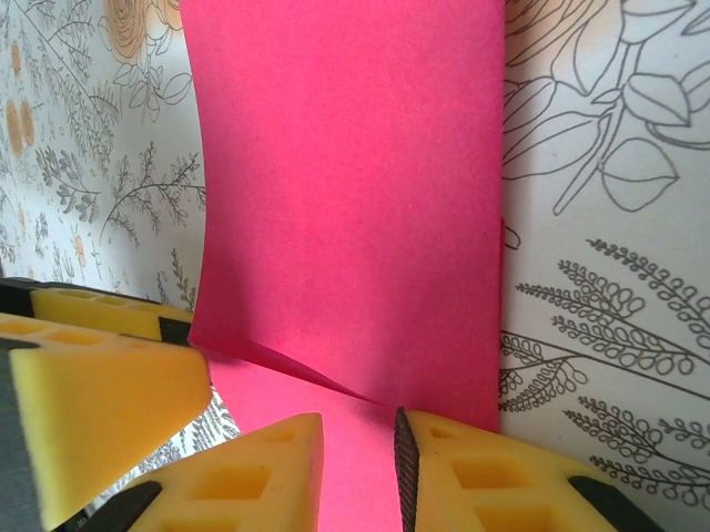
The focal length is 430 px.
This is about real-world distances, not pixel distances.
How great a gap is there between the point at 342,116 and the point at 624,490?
0.08 m

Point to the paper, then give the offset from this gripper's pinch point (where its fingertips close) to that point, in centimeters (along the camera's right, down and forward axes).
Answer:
(355, 200), offset (-0.2, -4.9, -0.2)

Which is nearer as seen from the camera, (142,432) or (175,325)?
(142,432)

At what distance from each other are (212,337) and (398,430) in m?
0.07

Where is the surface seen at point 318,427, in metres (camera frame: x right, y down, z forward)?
(-0.008, 0.031, 0.083)

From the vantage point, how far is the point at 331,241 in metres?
0.10

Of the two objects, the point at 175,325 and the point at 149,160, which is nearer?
the point at 175,325

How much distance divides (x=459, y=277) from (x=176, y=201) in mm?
113

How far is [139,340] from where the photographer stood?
10.3 cm

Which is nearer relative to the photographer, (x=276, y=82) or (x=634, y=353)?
(x=634, y=353)

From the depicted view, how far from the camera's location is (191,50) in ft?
0.42

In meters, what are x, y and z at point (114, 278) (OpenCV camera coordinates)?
(-0.119, 0.006, 0.210)

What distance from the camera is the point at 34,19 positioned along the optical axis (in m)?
0.23

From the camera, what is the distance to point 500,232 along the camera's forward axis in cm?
7.4

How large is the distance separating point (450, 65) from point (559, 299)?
0.141ft

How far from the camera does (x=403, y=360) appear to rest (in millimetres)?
90

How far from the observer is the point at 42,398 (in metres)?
0.08

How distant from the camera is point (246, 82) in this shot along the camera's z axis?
0.11m
